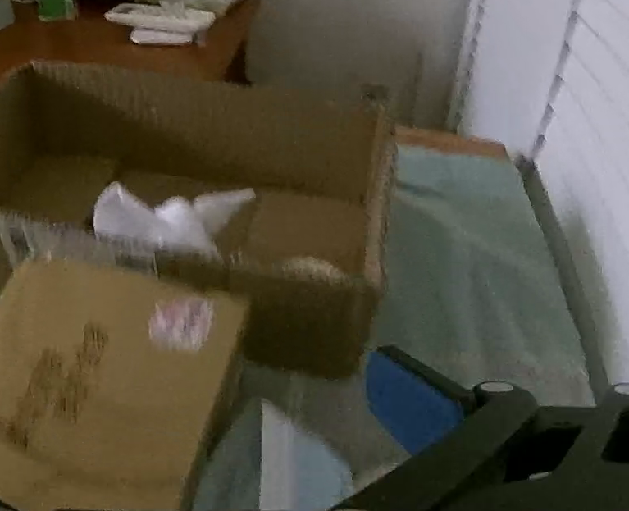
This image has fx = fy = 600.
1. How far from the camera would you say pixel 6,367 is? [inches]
Somewhere near 7.3 in.
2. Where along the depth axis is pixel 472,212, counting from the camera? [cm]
About 38.1 cm.
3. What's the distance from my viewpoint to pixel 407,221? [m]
Depth: 0.363 m.
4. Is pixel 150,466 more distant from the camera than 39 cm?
No.
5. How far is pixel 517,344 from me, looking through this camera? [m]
0.298 m, roughly.
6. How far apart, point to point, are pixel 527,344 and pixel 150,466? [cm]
Roughly 20.3 cm.
